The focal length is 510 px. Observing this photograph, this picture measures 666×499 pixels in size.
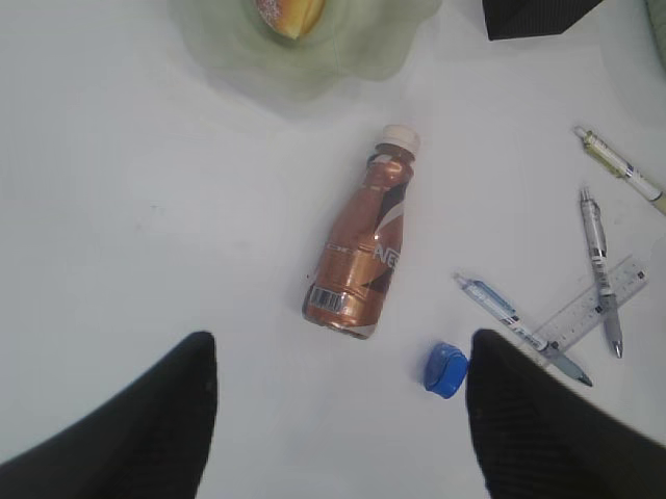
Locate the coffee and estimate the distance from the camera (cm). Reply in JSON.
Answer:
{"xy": [360, 255], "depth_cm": 36.5}

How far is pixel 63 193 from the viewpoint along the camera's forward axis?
39.5cm

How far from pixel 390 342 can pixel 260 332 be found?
0.106 m

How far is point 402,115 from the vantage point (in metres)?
0.436

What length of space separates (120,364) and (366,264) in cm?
20.2

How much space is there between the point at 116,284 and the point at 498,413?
35.5cm

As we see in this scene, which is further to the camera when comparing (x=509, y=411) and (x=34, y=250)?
(x=34, y=250)

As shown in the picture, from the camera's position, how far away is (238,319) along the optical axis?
40.5 cm

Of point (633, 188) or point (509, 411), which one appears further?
point (633, 188)

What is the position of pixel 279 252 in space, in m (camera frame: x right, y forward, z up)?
(-0.044, 0.413, -0.016)

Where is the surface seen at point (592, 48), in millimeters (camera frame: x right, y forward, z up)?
(233, 465, 166)

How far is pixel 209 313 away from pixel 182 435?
314mm

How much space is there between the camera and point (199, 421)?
10.5cm

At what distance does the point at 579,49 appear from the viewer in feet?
1.521

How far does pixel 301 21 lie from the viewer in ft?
1.255

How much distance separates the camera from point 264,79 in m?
0.422

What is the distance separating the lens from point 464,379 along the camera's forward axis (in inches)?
16.27
